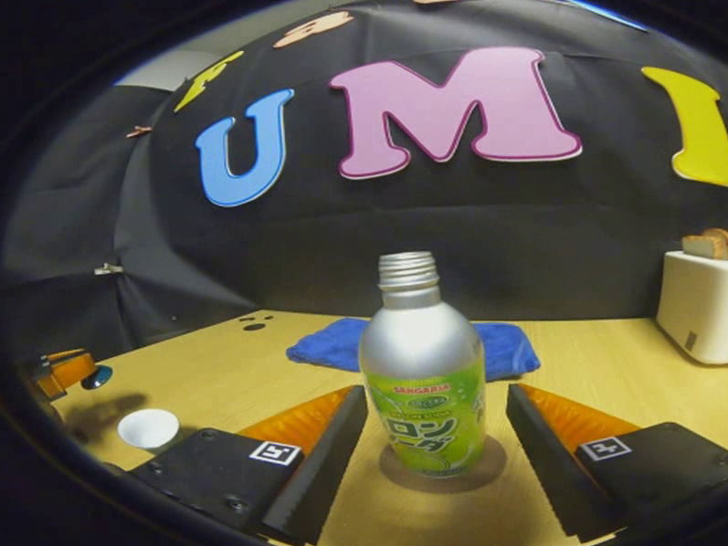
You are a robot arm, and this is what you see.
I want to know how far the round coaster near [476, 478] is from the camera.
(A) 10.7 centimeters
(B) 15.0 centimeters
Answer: B
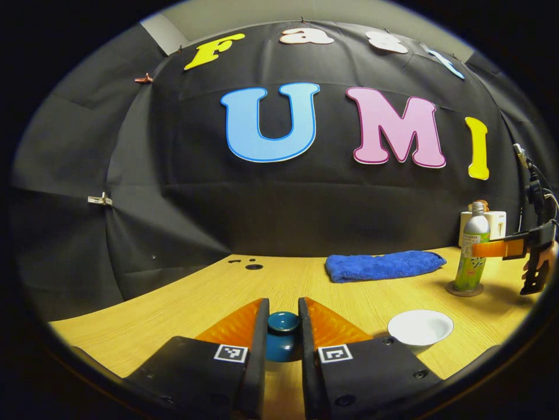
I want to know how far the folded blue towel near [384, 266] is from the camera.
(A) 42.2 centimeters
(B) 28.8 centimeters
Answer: A
